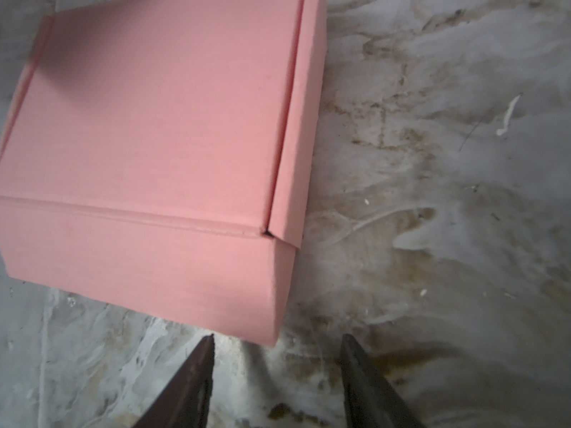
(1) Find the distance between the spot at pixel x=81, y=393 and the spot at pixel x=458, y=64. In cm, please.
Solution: 24.3
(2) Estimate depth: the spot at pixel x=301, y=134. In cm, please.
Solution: 8.3
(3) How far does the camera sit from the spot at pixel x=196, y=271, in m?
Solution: 0.084
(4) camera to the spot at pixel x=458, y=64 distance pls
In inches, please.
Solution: 4.4
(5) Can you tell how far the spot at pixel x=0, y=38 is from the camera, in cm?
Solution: 22.3
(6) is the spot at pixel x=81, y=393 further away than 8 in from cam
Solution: Nope.
